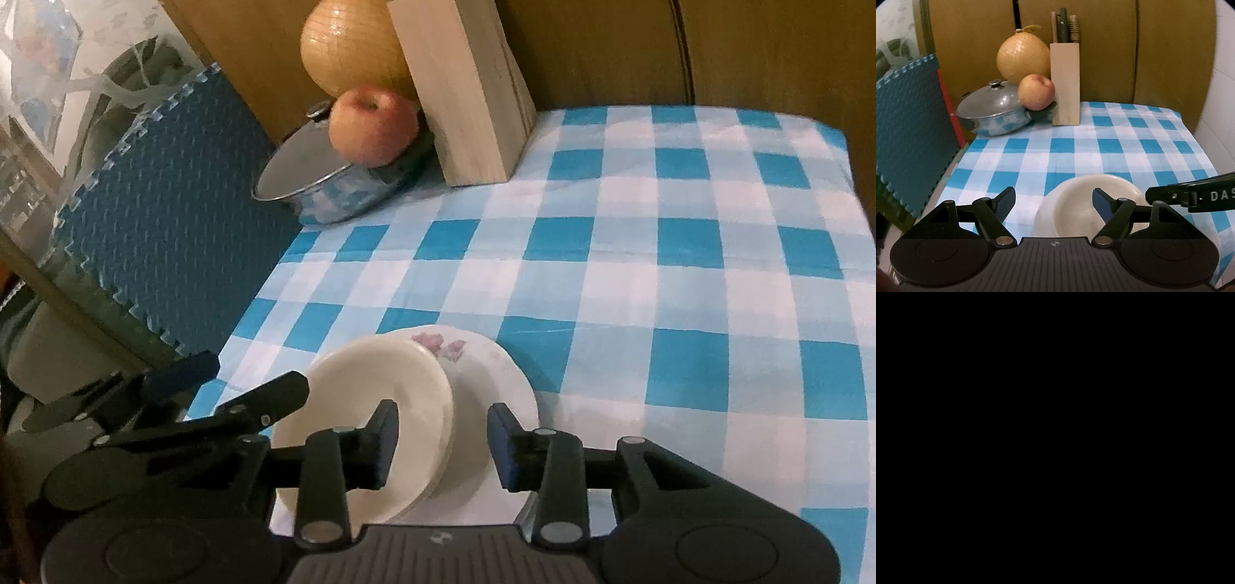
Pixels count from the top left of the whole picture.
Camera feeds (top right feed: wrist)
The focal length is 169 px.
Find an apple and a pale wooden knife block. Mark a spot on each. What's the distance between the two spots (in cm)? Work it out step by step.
Apple: at (1035, 92), depth ≈ 32.7 cm
Pale wooden knife block: at (1066, 85), depth ≈ 39.9 cm
Gap in the image plane ≈ 8.1 cm
Depth gap = 39.9 - 32.7 = 7.2 cm
Distance = √(gap in the image plane² + depth gap²) = √(8.1² + 7.2²) = 10.8 cm
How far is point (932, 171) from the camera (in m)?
0.652
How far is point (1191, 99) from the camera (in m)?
0.496
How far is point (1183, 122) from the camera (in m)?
0.566
